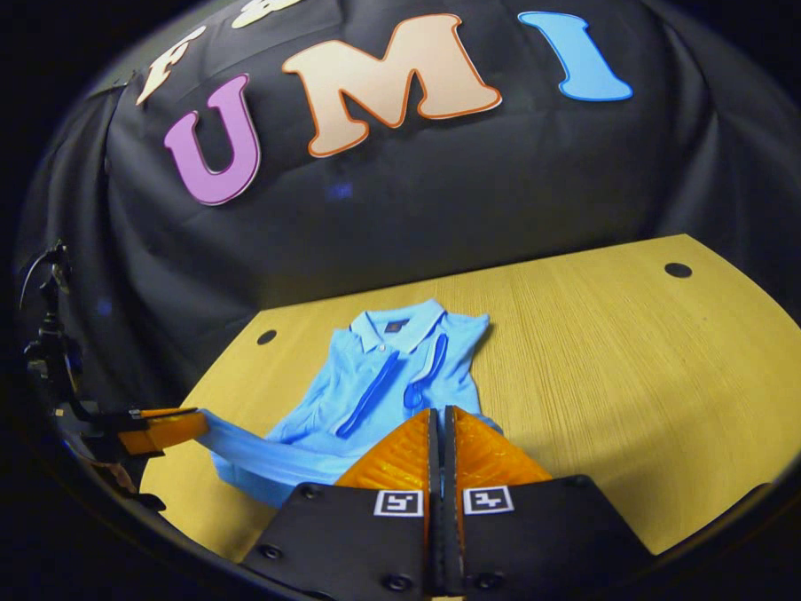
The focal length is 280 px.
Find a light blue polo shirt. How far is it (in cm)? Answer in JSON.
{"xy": [396, 367], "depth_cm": 36.2}
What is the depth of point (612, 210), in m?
0.475
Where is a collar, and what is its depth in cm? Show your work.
Location: (424, 313)
Endpoints: (359, 337), (437, 322)
Apparent size = sqrt((437 - 359)^2 + (337 - 322)^2) = 79 px
Physical size: about 13.3 cm
Distance from the camera = focal length * physical size / apparent size = 280 * 13.3 / 79 = 47.1 cm
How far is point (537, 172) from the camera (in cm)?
44.1
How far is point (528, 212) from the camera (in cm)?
48.6
